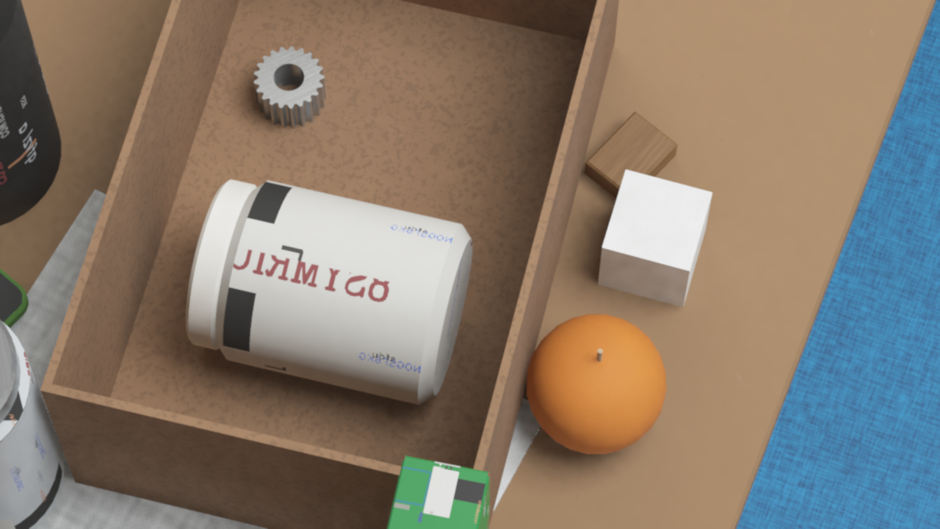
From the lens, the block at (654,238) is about one hundred thirty-four centimetres away.
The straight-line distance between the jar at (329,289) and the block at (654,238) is seventeen centimetres.
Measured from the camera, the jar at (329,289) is one hundred twenty-eight centimetres away.
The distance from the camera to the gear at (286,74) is one hundred forty-one centimetres.
